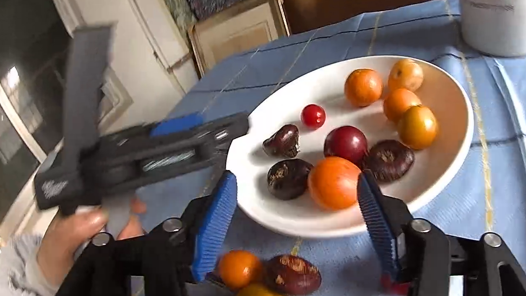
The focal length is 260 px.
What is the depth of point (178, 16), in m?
1.415
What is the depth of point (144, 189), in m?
0.360
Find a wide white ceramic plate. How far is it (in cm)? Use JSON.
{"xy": [437, 163], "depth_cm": 18.7}
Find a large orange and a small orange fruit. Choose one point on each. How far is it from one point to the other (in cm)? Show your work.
Large orange: at (332, 179), depth ≈ 18.7 cm
Small orange fruit: at (363, 90), depth ≈ 28.1 cm
Difference across the image ≈ 8.7 cm
Depth difference = 28.1 - 18.7 = 9.4 cm
Distance = √(difference across the image² + depth difference²) = √(8.7² + 9.4²) = 12.8 cm
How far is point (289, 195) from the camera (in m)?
0.222
